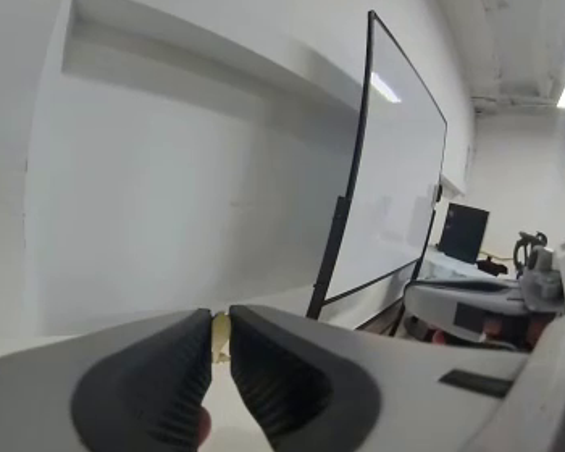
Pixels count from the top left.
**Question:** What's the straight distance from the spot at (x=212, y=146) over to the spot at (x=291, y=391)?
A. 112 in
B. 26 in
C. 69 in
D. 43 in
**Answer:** B. 26 in

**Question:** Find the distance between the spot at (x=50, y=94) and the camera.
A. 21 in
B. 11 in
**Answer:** B. 11 in

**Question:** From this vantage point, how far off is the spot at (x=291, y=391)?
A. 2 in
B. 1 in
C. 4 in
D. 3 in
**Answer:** D. 3 in

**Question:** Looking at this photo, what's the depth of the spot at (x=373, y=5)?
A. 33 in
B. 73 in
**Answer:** A. 33 in

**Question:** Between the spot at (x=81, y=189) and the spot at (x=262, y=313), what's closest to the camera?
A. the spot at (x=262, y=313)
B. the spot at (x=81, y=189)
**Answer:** A. the spot at (x=262, y=313)

